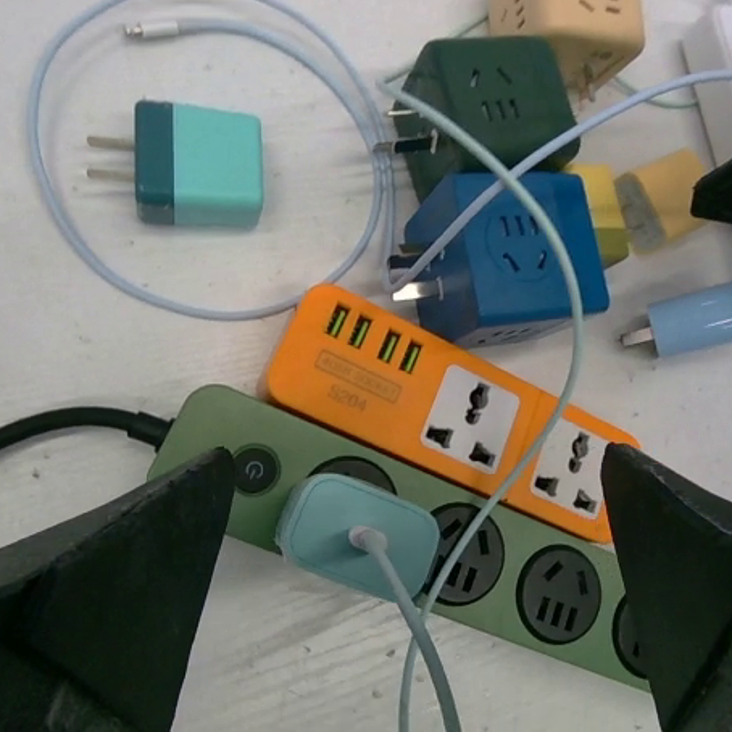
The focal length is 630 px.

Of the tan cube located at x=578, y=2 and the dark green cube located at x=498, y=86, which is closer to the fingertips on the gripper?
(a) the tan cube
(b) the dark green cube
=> b
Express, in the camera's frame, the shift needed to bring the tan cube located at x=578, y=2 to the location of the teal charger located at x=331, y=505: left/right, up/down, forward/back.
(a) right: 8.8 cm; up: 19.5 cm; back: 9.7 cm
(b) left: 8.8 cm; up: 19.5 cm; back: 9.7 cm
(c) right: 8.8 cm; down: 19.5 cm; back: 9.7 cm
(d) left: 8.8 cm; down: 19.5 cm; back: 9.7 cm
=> d
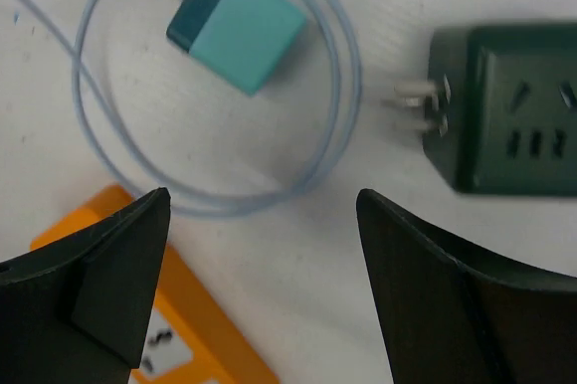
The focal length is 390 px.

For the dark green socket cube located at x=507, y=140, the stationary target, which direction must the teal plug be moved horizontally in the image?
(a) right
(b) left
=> a
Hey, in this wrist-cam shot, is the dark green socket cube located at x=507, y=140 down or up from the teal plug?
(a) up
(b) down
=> b
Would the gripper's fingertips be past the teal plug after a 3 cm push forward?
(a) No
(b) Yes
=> a
